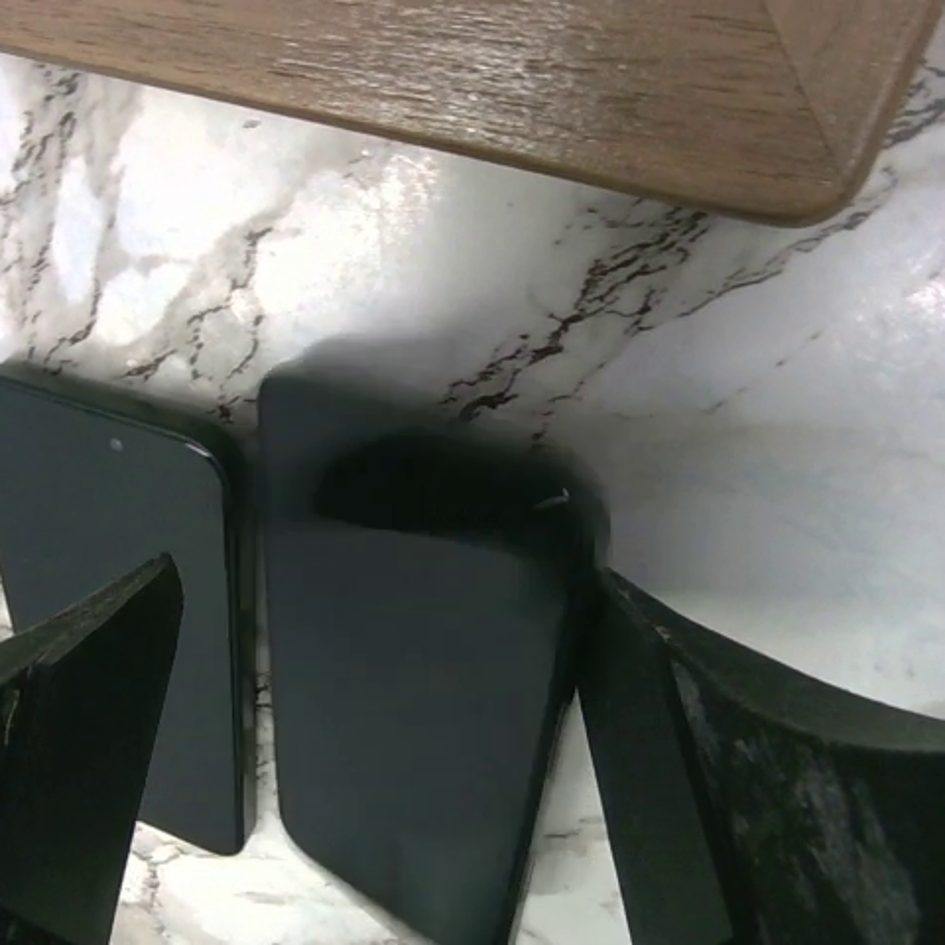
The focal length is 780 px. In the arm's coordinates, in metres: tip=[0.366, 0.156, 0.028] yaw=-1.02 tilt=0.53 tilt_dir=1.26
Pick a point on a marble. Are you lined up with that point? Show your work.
Marble: at (794, 404)
Where the gripper would land: (382, 562)
Offset right in the picture ≈ 0.067 m
Offset up in the picture ≈ 0.039 m
Picture right, in the arm's axes = (cos(yaw), sin(yaw)) = (cos(-1.02), sin(-1.02)) = (0.523, -0.852)
Picture up, in the arm's axes = (-sin(yaw), cos(yaw)) = (0.852, 0.523)
Move = offset right × picture right + offset up × picture up = 0.067 × (0.523, -0.852) + 0.039 × (0.852, 0.523) = (0.068, -0.037) m
Goal = tip + move = (0.366, 0.156) + (0.068, -0.037) = (0.434, 0.119) m
Distance to move = √(0.068² + (-0.037)²) = 0.077 m
Lined up (within 0.02 m)? 0.077 ≥ 0.02, so no
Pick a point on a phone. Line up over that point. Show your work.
Phone: at (430, 546)
Where the gripper would land: (382, 562)
Offset right in the picture ≈ 0.009 m
Offset up in the picture ≈ 0.006 m
Picture right, in the arm's axes = (cos(yaw), sin(yaw)) = (cos(-1.02), sin(-1.02)) = (0.523, -0.852)
Picture up, in the arm's axes = (-sin(yaw), cos(yaw)) = (0.852, 0.523)
Move = offset right × picture right + offset up × picture up = 0.009 × (0.523, -0.852) + 0.006 × (0.852, 0.523) = (0.010, -0.005) m
Goal = tip + move = (0.366, 0.156) + (0.010, -0.005) = (0.376, 0.151) m
Distance to move = √(0.010² + (-0.005)²) = 0.011 m
Lined up before the move (within 0.02 m)? 0.011 < 0.02, so yes
